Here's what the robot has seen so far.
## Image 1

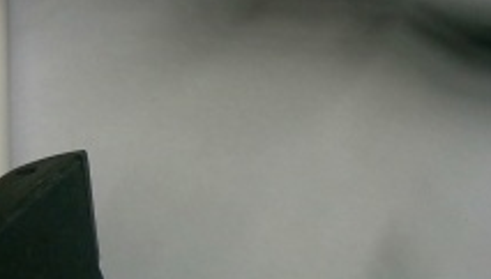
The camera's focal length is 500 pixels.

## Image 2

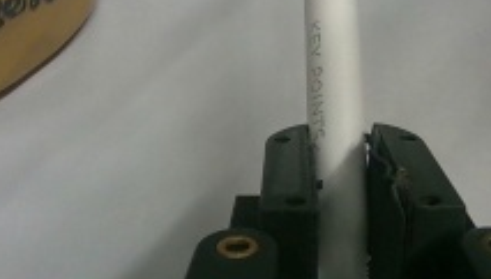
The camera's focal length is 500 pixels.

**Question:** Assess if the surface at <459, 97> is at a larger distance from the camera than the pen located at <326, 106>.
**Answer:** yes

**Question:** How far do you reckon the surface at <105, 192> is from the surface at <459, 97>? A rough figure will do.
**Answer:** 12 centimeters

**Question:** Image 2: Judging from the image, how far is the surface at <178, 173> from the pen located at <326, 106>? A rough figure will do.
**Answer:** 8 centimeters

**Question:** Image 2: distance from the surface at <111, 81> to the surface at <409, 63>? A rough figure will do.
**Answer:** 11 centimeters

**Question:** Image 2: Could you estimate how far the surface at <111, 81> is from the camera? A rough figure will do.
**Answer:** 17 centimeters

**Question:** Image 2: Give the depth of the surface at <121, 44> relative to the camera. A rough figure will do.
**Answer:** 18 centimeters

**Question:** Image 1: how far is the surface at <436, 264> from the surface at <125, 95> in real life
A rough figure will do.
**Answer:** 13 centimeters

